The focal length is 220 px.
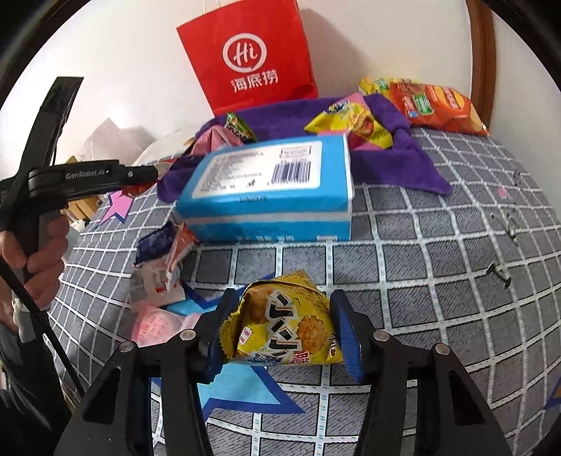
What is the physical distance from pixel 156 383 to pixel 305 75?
1.611 ft

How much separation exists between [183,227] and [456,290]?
0.255 meters

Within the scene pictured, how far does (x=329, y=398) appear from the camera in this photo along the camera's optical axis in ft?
0.353

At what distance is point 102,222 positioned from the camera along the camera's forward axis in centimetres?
32.0

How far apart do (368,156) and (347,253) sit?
10.6 cm

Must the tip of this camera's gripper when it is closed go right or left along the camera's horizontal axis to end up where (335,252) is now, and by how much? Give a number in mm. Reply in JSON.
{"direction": "right", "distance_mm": 41}

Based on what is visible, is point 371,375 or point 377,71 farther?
point 377,71

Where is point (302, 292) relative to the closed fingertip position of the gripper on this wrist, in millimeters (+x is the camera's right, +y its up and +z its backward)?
(8, 9, 23)

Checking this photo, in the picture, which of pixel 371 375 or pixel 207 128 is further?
pixel 207 128

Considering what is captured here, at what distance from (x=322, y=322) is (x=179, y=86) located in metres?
0.633

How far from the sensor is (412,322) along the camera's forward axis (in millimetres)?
125

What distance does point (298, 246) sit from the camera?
0.611ft

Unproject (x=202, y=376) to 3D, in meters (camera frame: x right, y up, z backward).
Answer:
(-0.029, -0.048, -0.061)

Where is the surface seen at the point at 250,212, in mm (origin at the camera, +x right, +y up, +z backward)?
(-28, 21, -171)

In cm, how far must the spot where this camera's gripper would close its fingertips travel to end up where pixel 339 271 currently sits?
5.7

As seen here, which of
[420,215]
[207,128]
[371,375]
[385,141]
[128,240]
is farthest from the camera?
[207,128]

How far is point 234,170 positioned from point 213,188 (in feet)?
0.081

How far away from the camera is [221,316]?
8.6 cm

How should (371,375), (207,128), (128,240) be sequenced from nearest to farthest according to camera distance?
(371,375), (128,240), (207,128)

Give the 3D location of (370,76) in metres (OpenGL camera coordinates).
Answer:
(0.186, 0.353, -0.344)

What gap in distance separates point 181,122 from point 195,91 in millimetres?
111

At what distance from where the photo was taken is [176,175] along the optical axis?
262 mm

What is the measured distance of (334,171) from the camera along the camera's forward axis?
154 millimetres

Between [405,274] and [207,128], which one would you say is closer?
[405,274]

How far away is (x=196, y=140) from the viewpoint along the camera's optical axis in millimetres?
327

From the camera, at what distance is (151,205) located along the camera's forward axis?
0.966 feet

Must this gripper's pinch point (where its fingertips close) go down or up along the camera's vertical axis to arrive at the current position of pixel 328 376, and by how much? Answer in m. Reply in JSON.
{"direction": "down", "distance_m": 0.052}
